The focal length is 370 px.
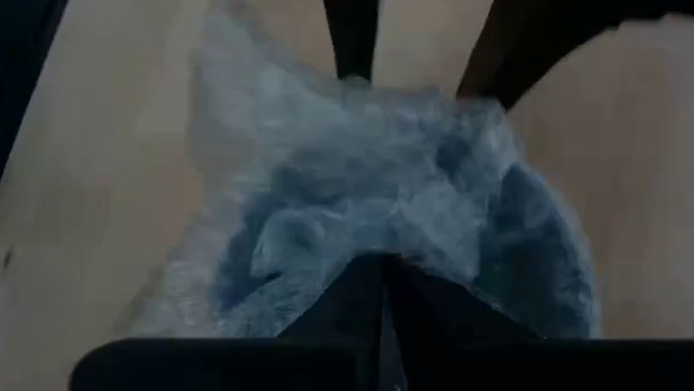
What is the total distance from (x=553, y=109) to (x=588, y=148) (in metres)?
0.027

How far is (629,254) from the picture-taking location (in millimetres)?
175

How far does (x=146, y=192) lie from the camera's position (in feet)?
0.675

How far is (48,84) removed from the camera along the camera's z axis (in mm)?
228

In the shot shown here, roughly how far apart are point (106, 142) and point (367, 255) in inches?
7.67

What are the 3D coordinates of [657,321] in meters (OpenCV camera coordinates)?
(0.144, 0.059, 0.168)

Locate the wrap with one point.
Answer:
(380, 237)

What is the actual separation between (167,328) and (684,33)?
1.032 ft

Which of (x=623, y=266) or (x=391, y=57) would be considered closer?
(x=623, y=266)

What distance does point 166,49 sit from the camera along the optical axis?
22.5cm

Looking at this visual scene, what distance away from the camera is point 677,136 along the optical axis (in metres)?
0.185

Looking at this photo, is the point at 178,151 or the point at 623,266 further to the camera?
the point at 178,151

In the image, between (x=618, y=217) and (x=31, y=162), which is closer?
(x=618, y=217)

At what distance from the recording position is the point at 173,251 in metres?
0.197

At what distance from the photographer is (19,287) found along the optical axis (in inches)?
7.91

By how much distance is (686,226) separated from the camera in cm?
17.5

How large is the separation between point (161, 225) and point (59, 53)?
0.451ft

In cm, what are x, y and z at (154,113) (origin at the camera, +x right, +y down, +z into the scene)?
(-11.4, -4.8, 21.6)
